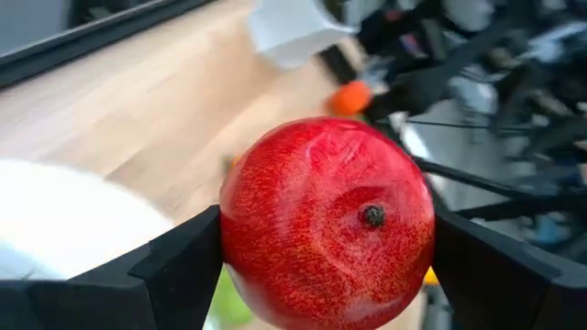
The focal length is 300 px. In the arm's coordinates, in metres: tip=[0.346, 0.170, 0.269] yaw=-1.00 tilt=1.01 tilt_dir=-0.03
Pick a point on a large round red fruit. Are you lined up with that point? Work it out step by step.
Large round red fruit: pixel (326, 216)
Where the gripper would land if lowered straight down: (323, 219)
Error right in the image ≈ -0.023 m
Error up in the image ≈ -0.008 m
Image right, in the arm's axes = (cos(yaw), sin(yaw)) = (cos(-1.00), sin(-1.00)) = (0.540, -0.841)
Image up, in the arm's axes = (-sin(yaw), cos(yaw)) = (0.841, 0.540)
Move = error right * image right + error up * image up = -0.023 * (0.540, -0.841) + (-0.008) * (0.841, 0.540) = (-0.019, 0.015) m
Target = tip + move = (0.346, 0.170) + (-0.019, 0.015) = (0.327, 0.185) m
Length of the move = sqrt((-0.019)^2 + 0.015^2) = 0.024 m
Lined up (within 0.02 m)? 0.024 >= 0.02, so no
